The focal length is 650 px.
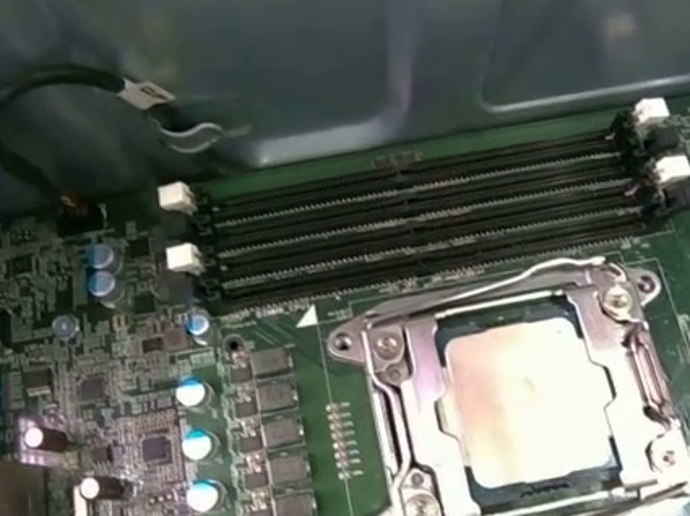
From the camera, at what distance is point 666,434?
0.17m

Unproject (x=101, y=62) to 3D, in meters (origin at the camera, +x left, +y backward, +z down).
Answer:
(0.060, -0.166, -0.048)

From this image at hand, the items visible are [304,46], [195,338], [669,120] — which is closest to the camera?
[304,46]

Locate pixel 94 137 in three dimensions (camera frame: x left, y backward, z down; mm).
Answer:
(70, -186, -34)

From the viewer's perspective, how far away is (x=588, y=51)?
192mm

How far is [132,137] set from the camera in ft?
0.62

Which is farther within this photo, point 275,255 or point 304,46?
point 275,255

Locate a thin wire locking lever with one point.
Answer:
(559, 262)

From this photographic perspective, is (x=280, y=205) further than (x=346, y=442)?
Yes

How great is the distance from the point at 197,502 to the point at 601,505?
110 millimetres

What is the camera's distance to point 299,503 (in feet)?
0.55

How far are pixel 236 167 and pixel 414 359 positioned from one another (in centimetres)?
8.7

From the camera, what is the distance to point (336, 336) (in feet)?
0.63

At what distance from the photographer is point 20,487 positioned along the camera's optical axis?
0.17m

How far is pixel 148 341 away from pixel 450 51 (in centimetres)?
12.1

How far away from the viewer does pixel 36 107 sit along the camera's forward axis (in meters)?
0.17

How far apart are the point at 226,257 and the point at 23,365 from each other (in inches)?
2.70

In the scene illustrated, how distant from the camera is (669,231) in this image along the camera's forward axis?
20.1 centimetres
